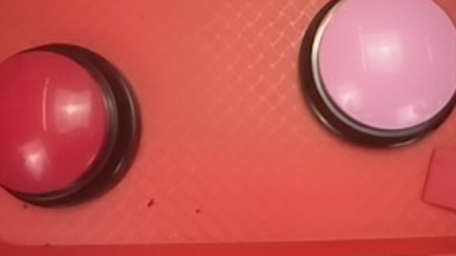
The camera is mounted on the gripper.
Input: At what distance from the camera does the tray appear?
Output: Approximately 29.2 cm.
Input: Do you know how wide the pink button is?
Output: Approximately 7.5 cm.
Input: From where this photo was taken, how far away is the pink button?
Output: Approximately 26.8 cm.
